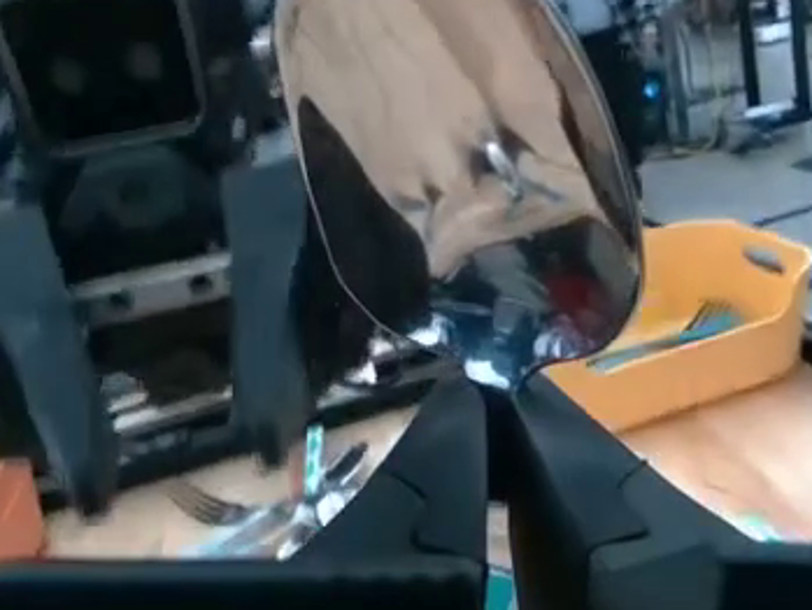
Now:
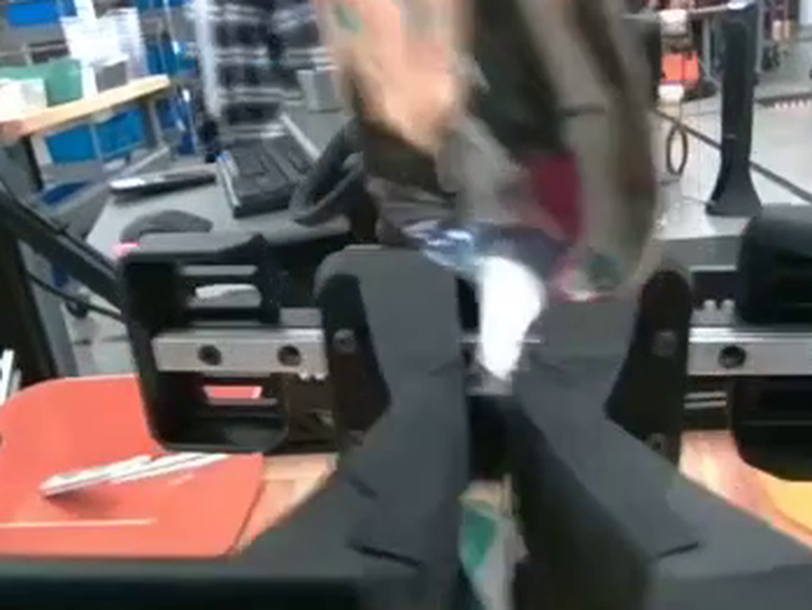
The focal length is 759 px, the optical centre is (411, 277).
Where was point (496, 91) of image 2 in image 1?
moved
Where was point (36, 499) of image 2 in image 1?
out of view
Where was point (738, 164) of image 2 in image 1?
hidden
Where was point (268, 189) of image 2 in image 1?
hidden
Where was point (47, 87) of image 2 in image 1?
out of view
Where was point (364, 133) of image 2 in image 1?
moved
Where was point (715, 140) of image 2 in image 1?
hidden
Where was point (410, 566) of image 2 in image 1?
on the gripper
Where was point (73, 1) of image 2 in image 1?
out of view
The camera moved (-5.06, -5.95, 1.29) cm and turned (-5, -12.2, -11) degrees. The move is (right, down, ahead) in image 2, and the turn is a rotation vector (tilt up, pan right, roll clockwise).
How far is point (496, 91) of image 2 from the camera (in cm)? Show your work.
Match in image 1: it moved, so can't triangulate
Depth by eye: about 8.7 cm
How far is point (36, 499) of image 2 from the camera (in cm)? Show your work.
Match in image 1: out of view, so can't triangulate
Depth by eye: about 56.0 cm
